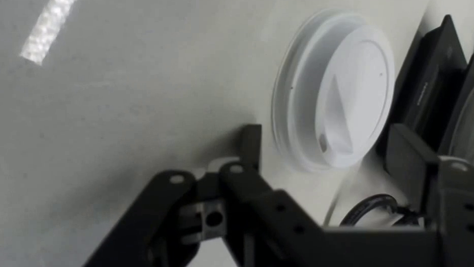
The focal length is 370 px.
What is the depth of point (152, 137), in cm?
12.8
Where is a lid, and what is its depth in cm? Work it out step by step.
Location: (334, 87)
Edge pixels: (319, 170), (347, 12)
Apparent size = sqrt((347 - 319)**2 + (170 - 12)**2) = 160 px
Actual size ~ 8.4 cm
Distance = focal length * actual size / apparent size = 370 * 8.4 / 160 = 19.4 cm
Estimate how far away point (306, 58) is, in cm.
17.5
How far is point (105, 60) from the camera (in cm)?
11.1
